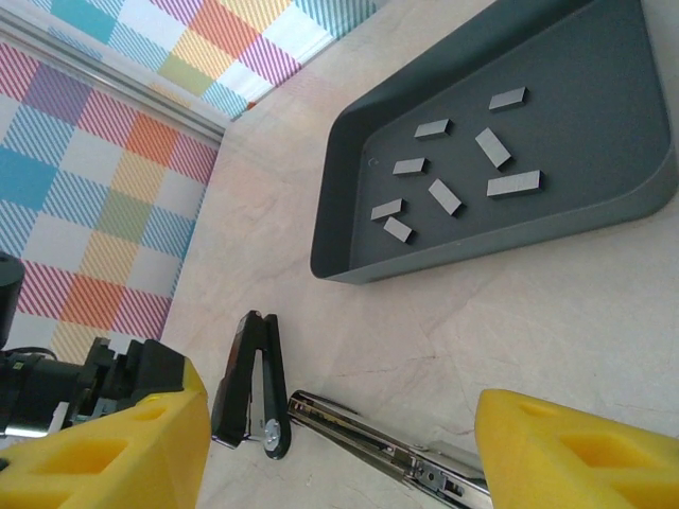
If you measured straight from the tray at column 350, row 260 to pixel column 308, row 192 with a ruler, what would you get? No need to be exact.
Approximately 151 mm.
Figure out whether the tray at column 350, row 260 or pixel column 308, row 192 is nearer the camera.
The tray at column 350, row 260.
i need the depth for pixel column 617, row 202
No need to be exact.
Approximately 197 mm.
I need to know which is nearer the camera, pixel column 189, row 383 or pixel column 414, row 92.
Pixel column 189, row 383.
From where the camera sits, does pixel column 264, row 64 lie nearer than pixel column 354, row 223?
No.
